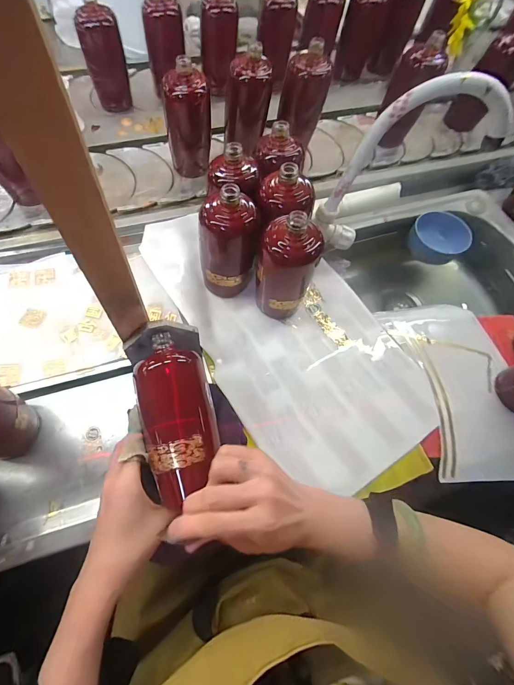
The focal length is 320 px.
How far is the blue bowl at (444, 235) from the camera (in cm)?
65.9
